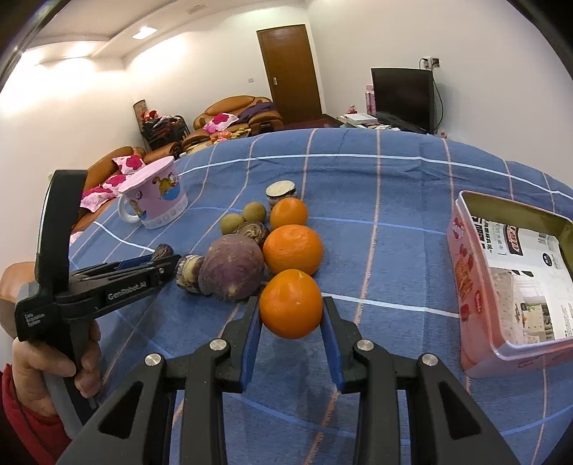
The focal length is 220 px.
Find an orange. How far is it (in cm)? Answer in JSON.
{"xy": [291, 300], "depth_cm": 10.3}
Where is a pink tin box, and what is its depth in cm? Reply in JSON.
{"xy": [470, 265], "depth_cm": 11.6}
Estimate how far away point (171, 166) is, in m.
0.276
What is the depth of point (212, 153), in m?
0.345
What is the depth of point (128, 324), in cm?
16.5
